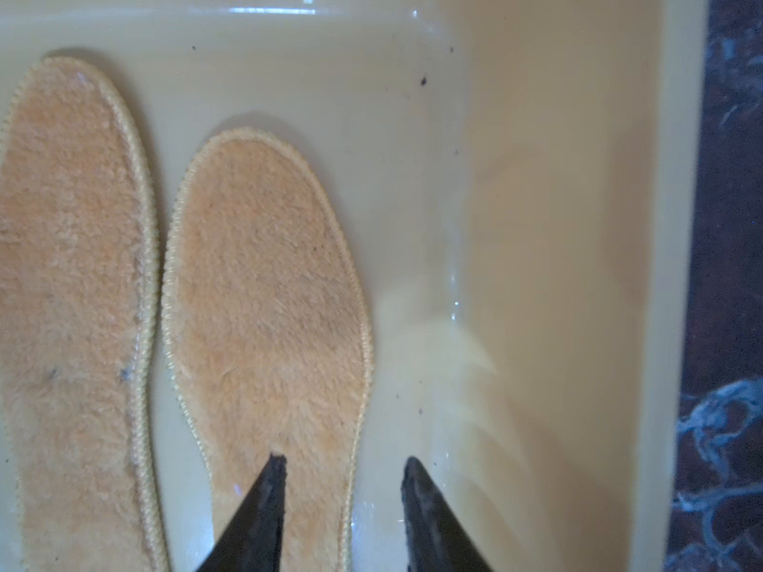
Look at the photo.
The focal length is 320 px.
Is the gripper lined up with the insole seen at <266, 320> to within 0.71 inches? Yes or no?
No.
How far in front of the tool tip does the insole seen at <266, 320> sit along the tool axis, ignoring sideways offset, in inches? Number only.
2
